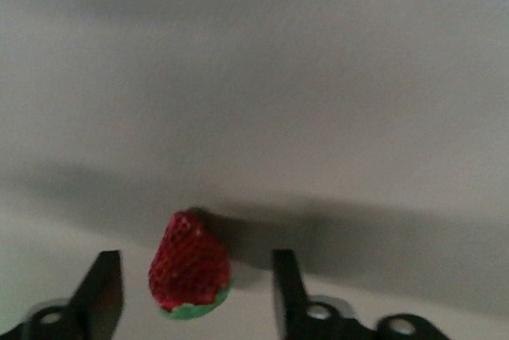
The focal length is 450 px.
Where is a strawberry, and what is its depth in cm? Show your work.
Pixel: (191, 269)
Opposite edges: (173, 318), (208, 231)
Size in the image = √((208 − 173)² + (318 − 231)²) = 94 px
Physical size ≈ 3.3 cm
Distance from the camera = focal length × physical size ÷ size in the image = 450 × 3.3 ÷ 94 = 15.8 cm
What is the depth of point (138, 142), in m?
0.171
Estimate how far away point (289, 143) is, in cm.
15.0
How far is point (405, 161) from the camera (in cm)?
13.9
